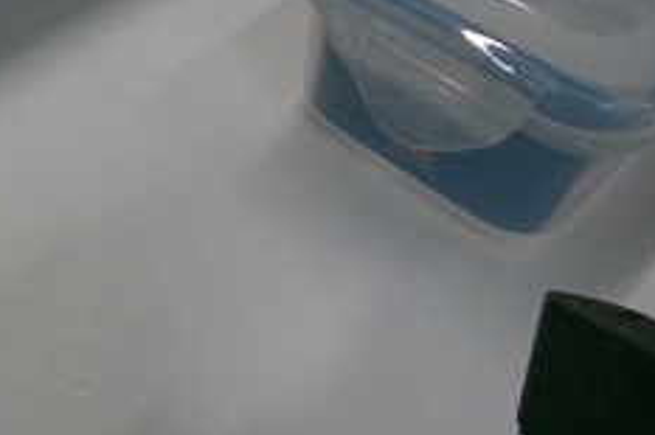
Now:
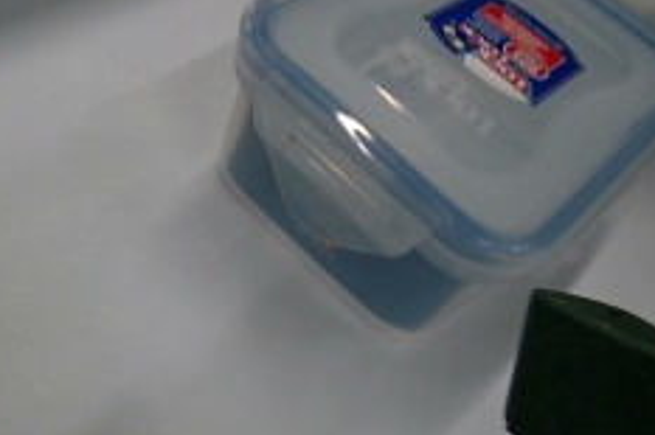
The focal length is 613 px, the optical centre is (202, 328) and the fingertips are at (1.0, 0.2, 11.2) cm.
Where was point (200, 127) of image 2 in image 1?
[282, 71]
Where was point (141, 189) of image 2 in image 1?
[228, 137]
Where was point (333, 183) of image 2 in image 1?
[419, 79]
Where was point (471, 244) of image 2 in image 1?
[587, 110]
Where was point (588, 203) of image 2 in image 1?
out of view
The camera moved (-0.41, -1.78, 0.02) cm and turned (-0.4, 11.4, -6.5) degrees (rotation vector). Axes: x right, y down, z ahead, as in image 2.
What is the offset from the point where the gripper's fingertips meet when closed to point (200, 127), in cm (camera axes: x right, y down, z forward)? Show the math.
Match in image 1: (282, 71)
Lens distortion: small
Corrected for the turn = (282, 71) rotated by (0.4, -11.4, 6.5) degrees = (188, 72)
Disparity in y = 72 − 127 = -55 px
Pixels from centre = 72 − 328 = -256 px
Depth = (focal length × move down − pixels from centre × move ahead) ÷ disparity = (613 × (-1.78) − (-256) × 0.02) ÷ (-55) = (-1091.14 − (-5.12)) ÷ (-55) = -1086.02 ÷ (-55) = 19.7 cm
Right of the camera = (x − centre x) × depth ÷ focal length = (200 − 202) × 19.7 ÷ 613 = -0.1 cm
Down from the camera = (y − centre y) × depth ÷ focal length = (127 − 328) × 19.7 ÷ 613 = -6.5 cm
From the fingertips = (right, down, depth) − fingertips = (-0.1, -6.5, 19.7) − (1.0, 0.2, 11.2) = (-1.1, -6.7, 8.5) cm
Between the fingers? no
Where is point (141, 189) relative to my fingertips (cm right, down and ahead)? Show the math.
Match in image 1: (228, 137)
Lens distortion: small
Corrected for the turn = (228, 137) rotated by (0.4, -11.4, 6.5) degrees = (128, 128)
Disparity in y = 128 − 189 = -61 px
Pixels from centre = 128 − 328 = -200 px
Depth = (focal length × move down − pixels from centre × move ahead) ÷ disparity = (613 × (-1.78) − (-200) × 0.02) ÷ (-61) = (-1091.14 − (-4)) ÷ (-61) = -1087.14 ÷ (-61) = 17.8 cm
Right of the camera = (x − centre x) × depth ÷ focal length = (141 − 202) × 17.8 ÷ 613 = -1.8 cm
Down from the camera = (y − centre y) × depth ÷ focal length = (189 − 328) × 17.8 ÷ 613 = -4.0 cm
From the fingertips = (right, down, depth) − fingertips = (-1.8, -4.0, 17.8) − (1.0, 0.2, 11.2) = (-2.8, -4.2, 6.6) cm
Between the fingers? no
